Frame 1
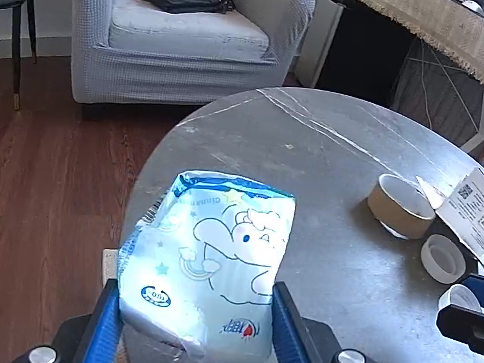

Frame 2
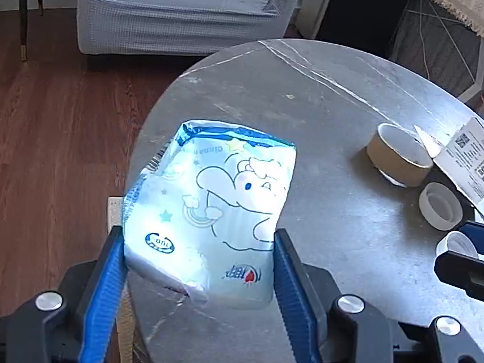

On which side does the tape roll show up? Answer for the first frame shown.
Right.
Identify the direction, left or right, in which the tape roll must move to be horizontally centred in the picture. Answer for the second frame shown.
Left.
